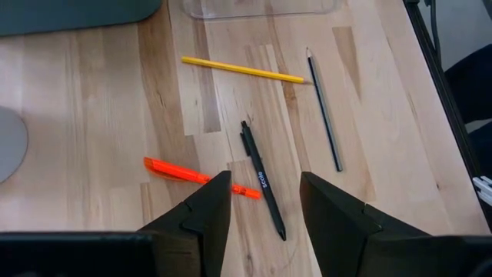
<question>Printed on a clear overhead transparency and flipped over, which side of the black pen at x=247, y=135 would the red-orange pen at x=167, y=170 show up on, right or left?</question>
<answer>right</answer>
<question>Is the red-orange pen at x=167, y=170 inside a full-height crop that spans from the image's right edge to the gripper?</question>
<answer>no</answer>
